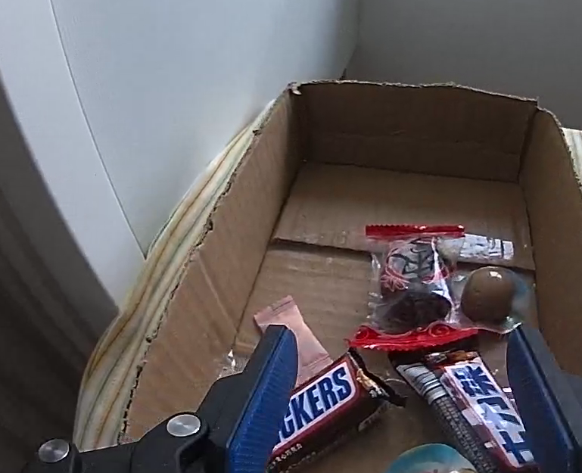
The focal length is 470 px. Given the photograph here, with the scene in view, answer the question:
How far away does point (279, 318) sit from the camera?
0.744 feet

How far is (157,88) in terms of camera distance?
0.800 ft

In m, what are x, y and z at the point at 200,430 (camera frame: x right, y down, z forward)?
(-0.018, 0.035, 0.080)

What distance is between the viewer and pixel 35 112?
0.503ft

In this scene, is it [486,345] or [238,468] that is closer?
[238,468]

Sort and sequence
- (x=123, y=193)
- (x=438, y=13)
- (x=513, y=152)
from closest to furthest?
1. (x=123, y=193)
2. (x=513, y=152)
3. (x=438, y=13)

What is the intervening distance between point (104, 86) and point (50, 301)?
0.134 metres

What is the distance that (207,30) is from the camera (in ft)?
0.926

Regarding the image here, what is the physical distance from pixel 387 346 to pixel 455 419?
44 millimetres

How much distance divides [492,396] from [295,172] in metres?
0.188

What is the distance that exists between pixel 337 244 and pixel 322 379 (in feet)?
0.317

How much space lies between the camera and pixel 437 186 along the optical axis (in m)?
0.285

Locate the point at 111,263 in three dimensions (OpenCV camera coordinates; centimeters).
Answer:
(-8.9, 1.4, 21.6)

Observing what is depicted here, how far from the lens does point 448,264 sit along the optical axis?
0.239 metres

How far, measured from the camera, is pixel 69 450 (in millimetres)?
74

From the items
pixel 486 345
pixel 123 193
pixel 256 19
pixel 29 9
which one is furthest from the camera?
pixel 256 19

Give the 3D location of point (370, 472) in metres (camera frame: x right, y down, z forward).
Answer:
(0.028, 0.096, 0.170)

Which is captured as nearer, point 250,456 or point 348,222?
point 250,456

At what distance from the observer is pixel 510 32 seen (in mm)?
630

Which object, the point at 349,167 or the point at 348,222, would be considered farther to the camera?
the point at 349,167

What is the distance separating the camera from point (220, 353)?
0.209 metres

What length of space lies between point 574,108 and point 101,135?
765 millimetres

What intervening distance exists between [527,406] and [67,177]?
0.595ft
